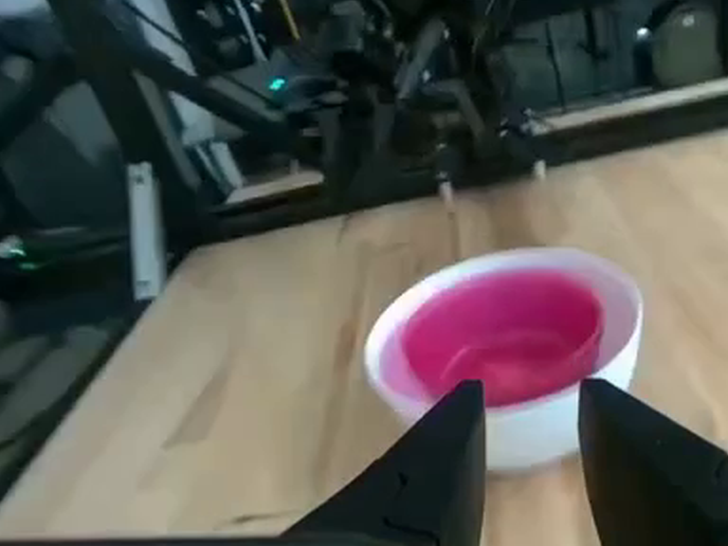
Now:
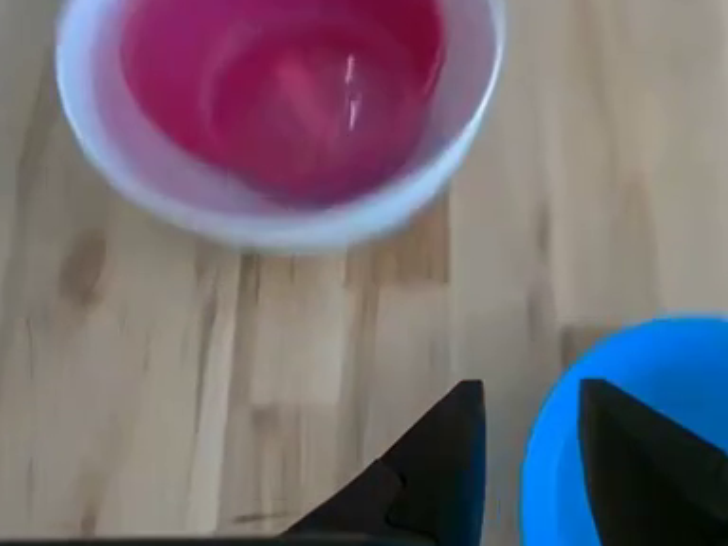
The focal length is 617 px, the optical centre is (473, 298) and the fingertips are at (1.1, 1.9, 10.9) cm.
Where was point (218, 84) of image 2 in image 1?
[452, 370]
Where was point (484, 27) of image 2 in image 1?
[627, 309]
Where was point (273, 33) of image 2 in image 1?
[486, 350]
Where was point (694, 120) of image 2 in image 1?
out of view
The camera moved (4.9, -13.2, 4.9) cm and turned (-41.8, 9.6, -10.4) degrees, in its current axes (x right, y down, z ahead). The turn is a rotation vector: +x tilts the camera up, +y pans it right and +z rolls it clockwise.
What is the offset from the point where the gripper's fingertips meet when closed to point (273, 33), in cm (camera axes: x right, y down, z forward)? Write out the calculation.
Same point in image 1: (486, 350)
Lens distortion: small
With the camera's turn undone = (486, 350) rotated by (41.8, -9.6, 10.4) degrees = (405, -177)
Disparity in y = -177 - 33 = -210 px
Pixels from centre = -177 - 298 = -475 px
Depth = (focal length * move down - pixels from centre * move ahead) / disparity = (617 * (-13.2) - (-475) * 4.9) / (-210) = (-8144.4 - (-2327.5)) / (-210) = -5816.9 / (-210) = 27.7 cm
Right of the camera = (x - centre x) * depth / focal length = (273 - 473) * 27.7 / 617 = -9.0 cm
Down from the camera = (y - centre y) * depth / focal length = (33 - 298) * 27.7 / 617 = -11.9 cm
From the fingertips = (right, down, depth) - fingertips = (-9.0, -11.9, 27.7) - (1.1, 1.9, 10.9) = (-10.1, -13.8, 16.8) cm
Is that point where the fingertips would close? no
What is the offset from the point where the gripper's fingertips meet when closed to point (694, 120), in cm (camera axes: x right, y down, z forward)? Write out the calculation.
Same point in image 1: out of view, so can't triangulate
Depth by eye: about 29.2 cm
Right of the camera = (x - centre x) * depth / focal length = (694 - 473) * 29.2 / 617 = 10.5 cm
Down from the camera = (y - centre y) * depth / focal length = (120 - 298) * 29.2 / 617 = -8.4 cm
From the fingertips = (right, down, depth) - fingertips = (10.5, -8.4, 29.2) - (1.1, 1.9, 10.9) = (9.4, -10.3, 18.3) cm
Is that point where the fingertips would close? no
